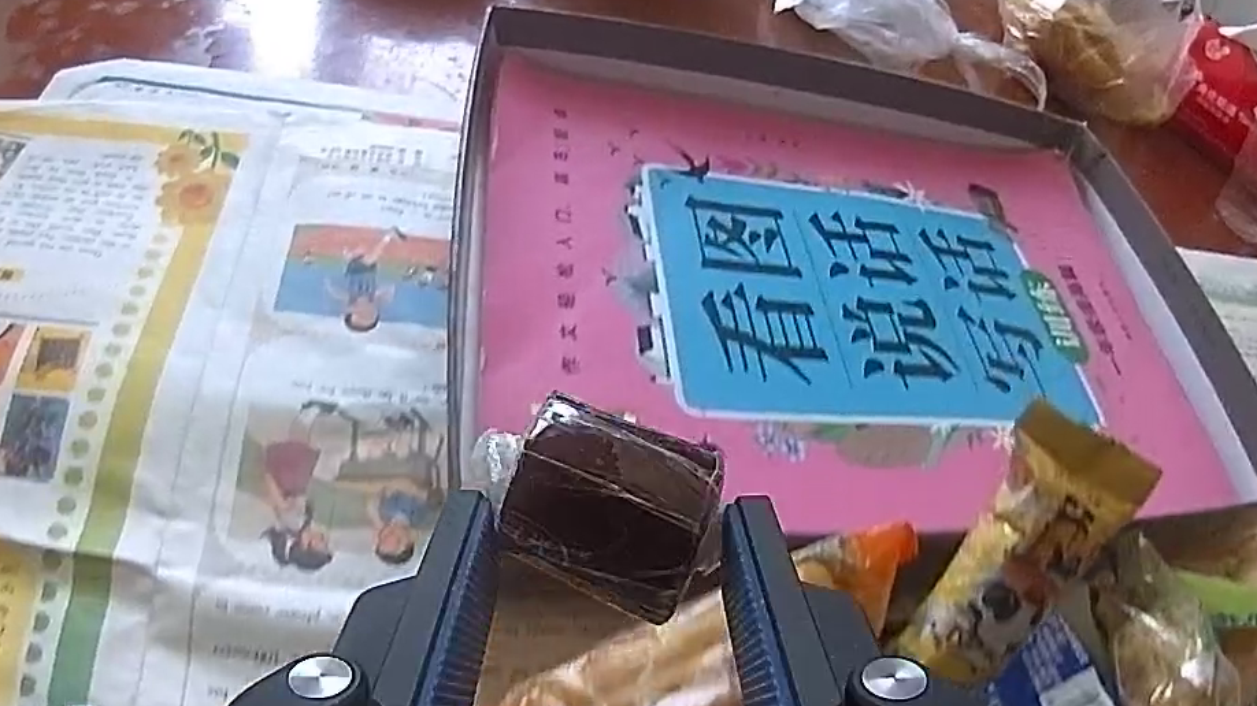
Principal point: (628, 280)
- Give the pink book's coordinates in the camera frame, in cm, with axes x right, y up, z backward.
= (7.2, 2.3, -30.8)
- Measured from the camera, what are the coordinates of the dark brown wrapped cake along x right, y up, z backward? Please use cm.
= (0.0, -3.1, -12.3)
